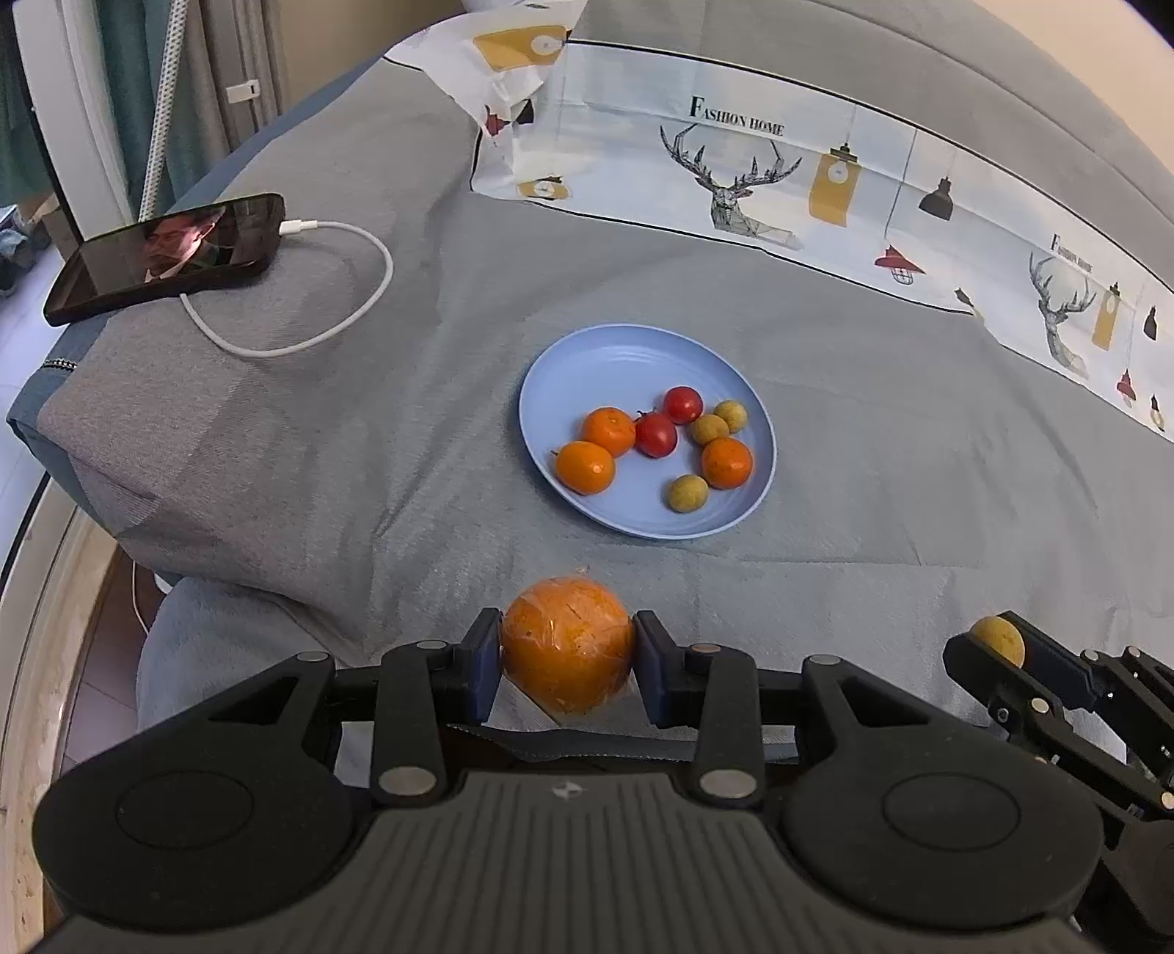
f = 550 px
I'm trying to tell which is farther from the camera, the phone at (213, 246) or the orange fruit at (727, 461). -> The orange fruit, by depth.
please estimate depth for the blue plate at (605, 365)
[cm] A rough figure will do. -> It's about 44 cm away.
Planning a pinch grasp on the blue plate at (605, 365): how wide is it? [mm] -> 197 mm
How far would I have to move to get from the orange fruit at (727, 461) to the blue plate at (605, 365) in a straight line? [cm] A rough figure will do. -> Estimated: 13 cm.
